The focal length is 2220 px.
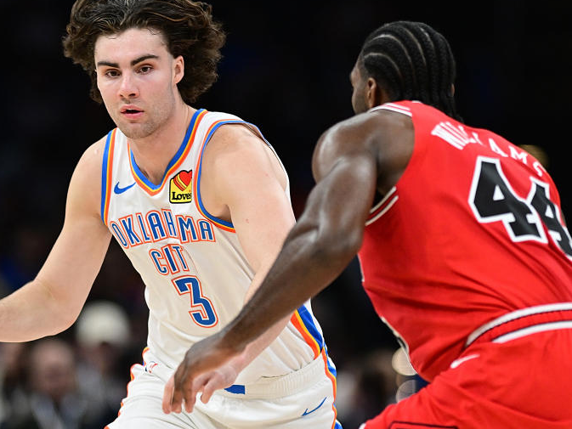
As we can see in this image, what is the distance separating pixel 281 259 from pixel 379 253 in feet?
2.38

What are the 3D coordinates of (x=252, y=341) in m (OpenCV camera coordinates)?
(-0.10, 0.37, 6.52)

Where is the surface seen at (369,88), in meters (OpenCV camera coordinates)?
(0.28, -0.42, 7.44)

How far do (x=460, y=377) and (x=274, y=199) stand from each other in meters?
2.41

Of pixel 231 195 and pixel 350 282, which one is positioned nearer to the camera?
pixel 231 195

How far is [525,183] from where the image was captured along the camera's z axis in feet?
22.9

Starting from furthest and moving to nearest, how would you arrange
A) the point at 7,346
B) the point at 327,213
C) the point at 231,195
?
the point at 7,346
the point at 231,195
the point at 327,213

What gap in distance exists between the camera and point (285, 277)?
249 inches

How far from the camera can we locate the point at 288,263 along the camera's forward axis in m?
6.31

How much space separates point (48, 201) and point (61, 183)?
0.64m

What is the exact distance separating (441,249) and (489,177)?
0.30 metres

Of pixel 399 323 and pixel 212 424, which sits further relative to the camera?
pixel 212 424

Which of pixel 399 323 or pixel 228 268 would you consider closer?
pixel 399 323

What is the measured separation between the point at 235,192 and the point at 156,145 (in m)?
0.70

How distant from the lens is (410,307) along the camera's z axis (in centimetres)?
695

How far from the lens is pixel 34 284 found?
1015cm

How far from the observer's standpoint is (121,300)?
23.4 m

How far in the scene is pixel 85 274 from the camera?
10201 mm

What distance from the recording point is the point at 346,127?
21.9 ft

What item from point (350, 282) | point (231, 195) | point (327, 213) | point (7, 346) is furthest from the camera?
point (350, 282)

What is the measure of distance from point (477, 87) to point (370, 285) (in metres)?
20.5

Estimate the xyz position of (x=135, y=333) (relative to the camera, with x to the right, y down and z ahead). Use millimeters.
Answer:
(-1445, 1143, 21249)

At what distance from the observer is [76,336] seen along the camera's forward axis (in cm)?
2222
